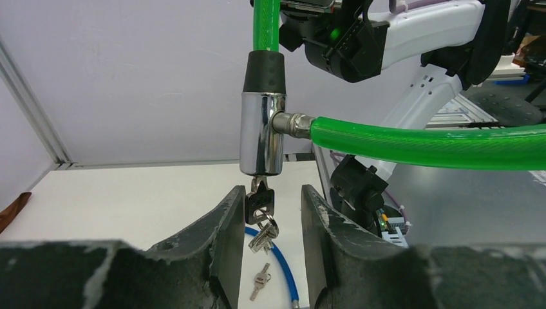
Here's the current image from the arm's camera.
How much is the distance from the point at 30,47 to the point at 415,123 in cm? Answer: about 82.5 cm
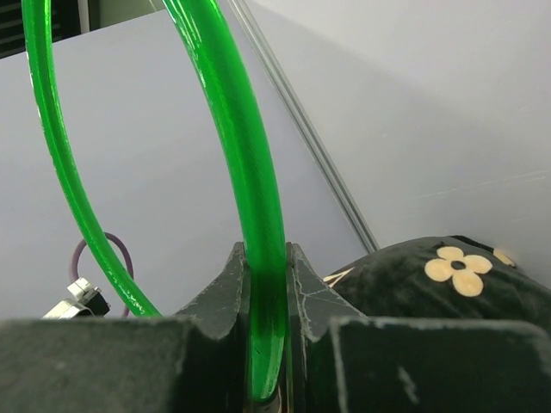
How much is the distance from the point at 411,46 to the point at 506,122 in cm? Answer: about 20.9 cm
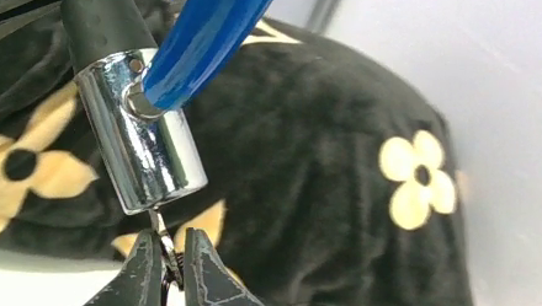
How much is the distance from the point at 242,262 to the point at 282,80 in cm? Answer: about 18.2 cm
